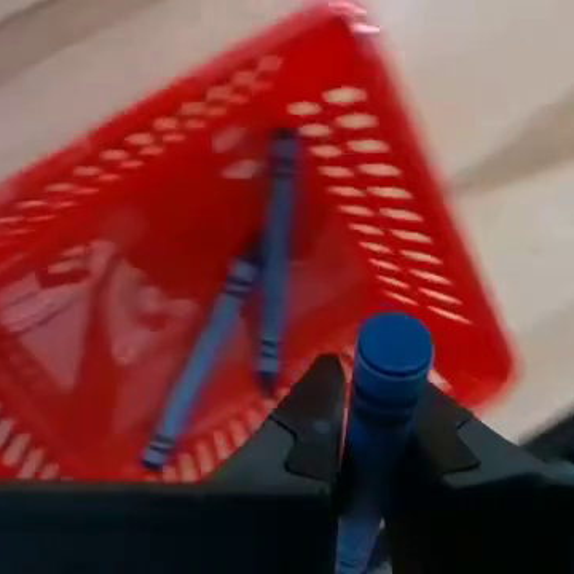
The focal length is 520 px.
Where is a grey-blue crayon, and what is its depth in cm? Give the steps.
Location: (184, 396)
Edges: (150, 467), (252, 257)
Span in pixels = √((252 − 150)² + (467 − 257)²) = 233 px
Real span ≈ 8.4 cm
Distance from the camera = focal length × real span ÷ span in pixels = 520 × 8.4 ÷ 233 = 18.7 cm
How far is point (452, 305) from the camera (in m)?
0.154
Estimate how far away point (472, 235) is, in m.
0.203
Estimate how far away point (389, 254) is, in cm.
17.3
